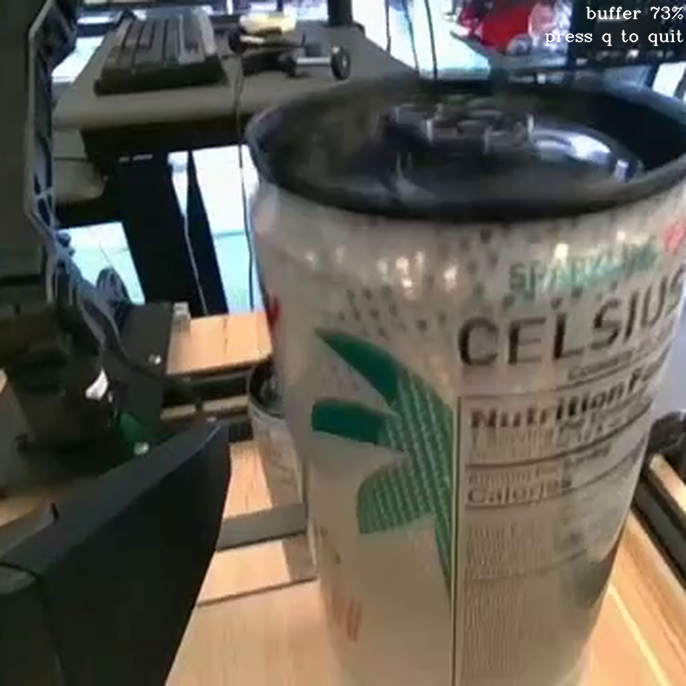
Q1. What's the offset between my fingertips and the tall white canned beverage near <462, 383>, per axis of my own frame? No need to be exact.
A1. 0.01 m left / 0.03 m up / 0.03 m back

